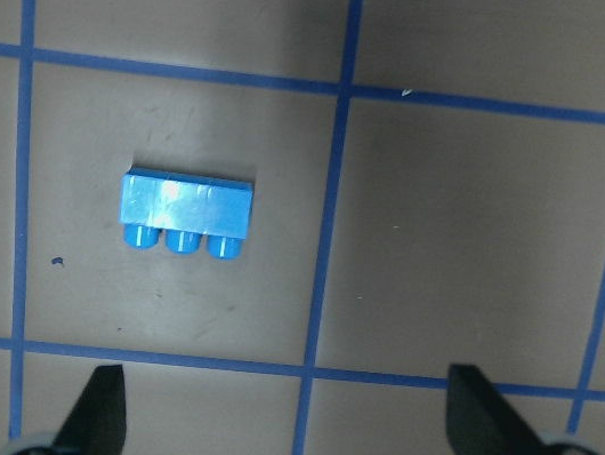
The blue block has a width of 60 mm.
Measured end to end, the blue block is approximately 94 mm.
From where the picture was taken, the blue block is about 390 mm away.
